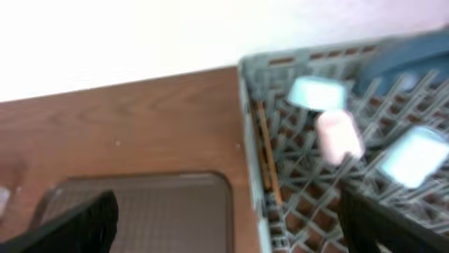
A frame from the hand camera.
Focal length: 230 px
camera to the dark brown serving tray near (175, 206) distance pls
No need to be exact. Around 45 centimetres.
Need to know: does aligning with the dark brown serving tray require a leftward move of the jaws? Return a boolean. True
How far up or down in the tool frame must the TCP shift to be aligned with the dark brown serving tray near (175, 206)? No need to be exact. Down 26 centimetres.
